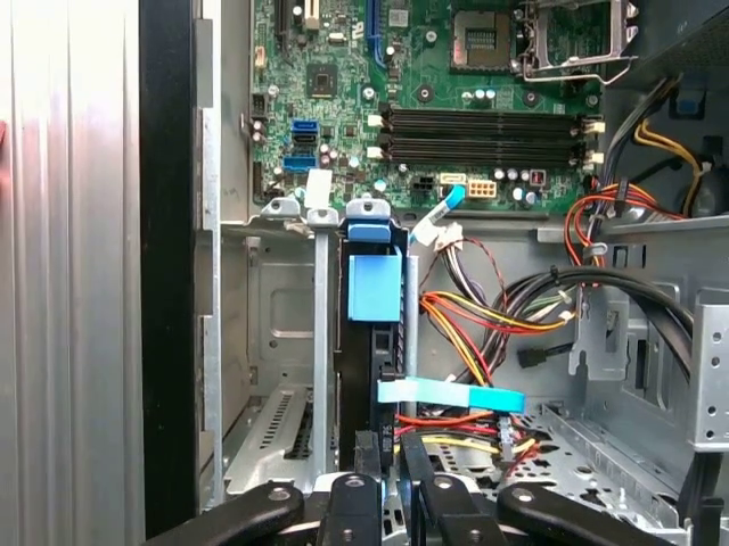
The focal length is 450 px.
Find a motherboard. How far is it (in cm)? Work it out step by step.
Location: (403, 97)
Opposite edges: (251, 100), (600, 108)
Size in pixels = sqrt((600 - 251)**2 + (108 - 100)**2) = 349 px
Actual size ~ 24.3 cm
Depth = focal length * actual size / size in pixels = 450 * 24.3 / 349 = 31.3 cm
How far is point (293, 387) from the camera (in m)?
0.330
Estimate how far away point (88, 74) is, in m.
0.324
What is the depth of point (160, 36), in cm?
15.4
